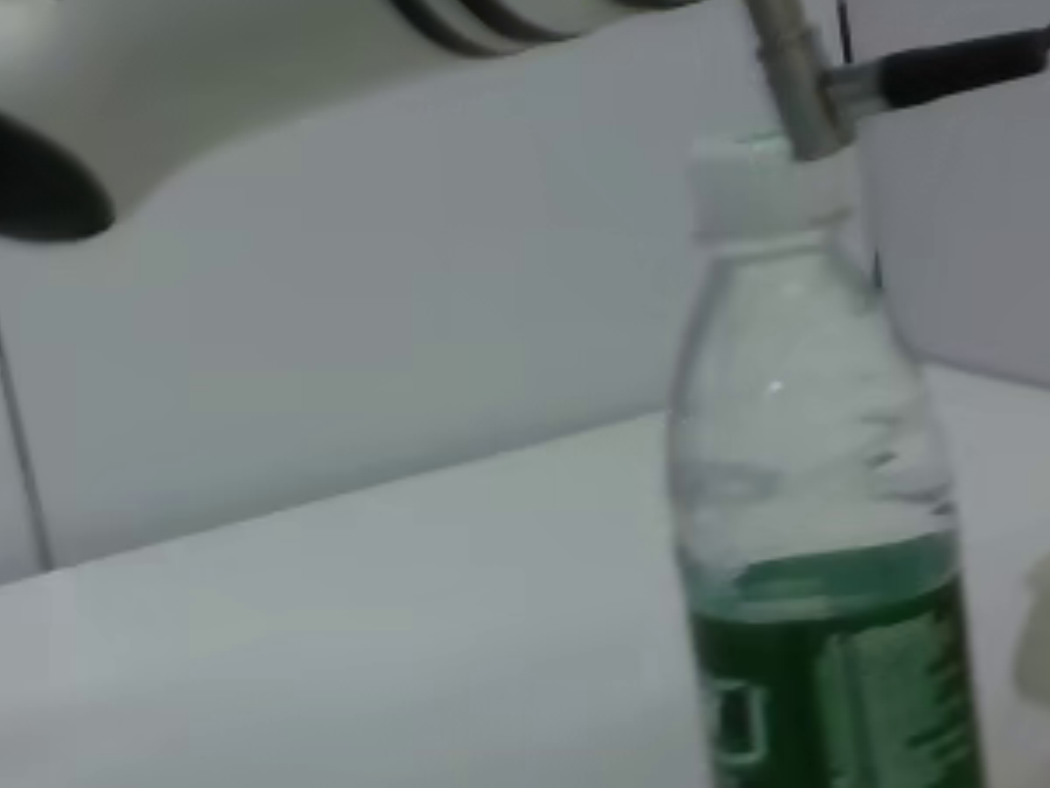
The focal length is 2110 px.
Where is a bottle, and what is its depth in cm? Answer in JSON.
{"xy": [813, 502], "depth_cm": 43.1}
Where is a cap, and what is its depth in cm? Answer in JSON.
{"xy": [757, 190], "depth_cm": 42.3}
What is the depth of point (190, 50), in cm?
38.2
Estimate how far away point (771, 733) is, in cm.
44.2
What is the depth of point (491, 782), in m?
0.587
